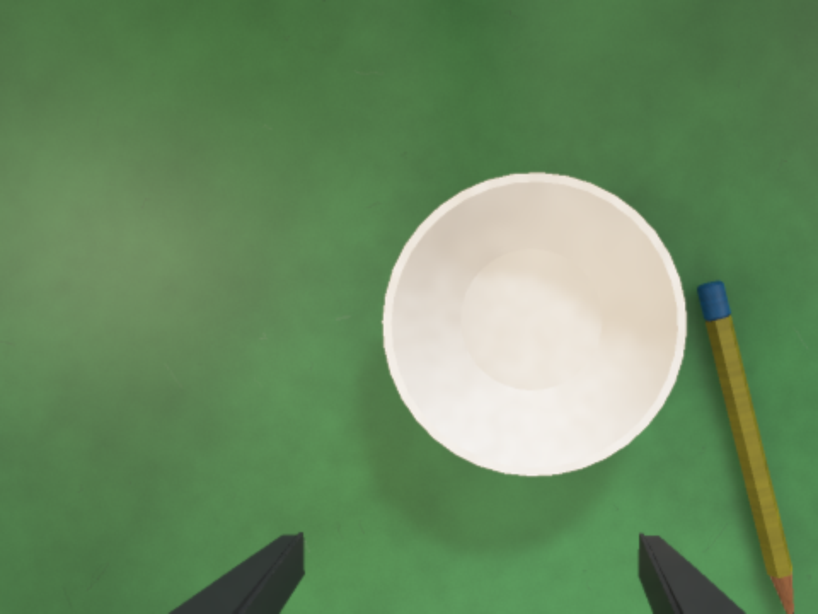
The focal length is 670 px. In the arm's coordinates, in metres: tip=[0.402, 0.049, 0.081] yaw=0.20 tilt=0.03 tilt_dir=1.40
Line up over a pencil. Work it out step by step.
Pencil: at (747, 439)
Where the gripper would land: (482, 461)
Error right in the picture: about 0.106 m
Error up in the picture: about 0.003 m
Picture right, in the arm's axes = (cos(yaw), sin(yaw)) = (cos(0.20), sin(0.20)) = (0.980, 0.199)
Picture up, in the arm's axes = (-sin(yaw), cos(yaw)) = (-0.199, 0.980)
Move = error right * picture right + error up * picture up = 0.106 * (0.980, 0.199) + 0.003 * (-0.199, 0.980) = (0.103, 0.024) m
Target = tip + move = (0.402, 0.049) + (0.103, 0.024) = (0.505, 0.073) m
Length of the move = sqrt(0.103^2 + 0.024^2) = 0.106 m
Lined up to begin with (within 0.02 m)? 0.106 >= 0.02, so no
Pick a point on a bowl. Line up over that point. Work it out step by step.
Bowl: at (534, 324)
Where the gripper would land: (482, 461)
Error right in the picture: about 0.020 m
Error up in the picture: about 0.048 m
Picture right, in the arm's axes = (cos(yaw), sin(yaw)) = (cos(0.20), sin(0.20)) = (0.980, 0.199)
Picture up, in the arm's axes = (-sin(yaw), cos(yaw)) = (-0.199, 0.980)
Move = error right * picture right + error up * picture up = 0.020 * (0.980, 0.199) + 0.048 * (-0.199, 0.980) = (0.010, 0.051) m
Target = tip + move = (0.402, 0.049) + (0.010, 0.051) = (0.412, 0.100) m
Length of the move = sqrt(0.010^2 + 0.051^2) = 0.052 m
Lined up to begin with (within 0.02 m)? 0.052 >= 0.02, so no
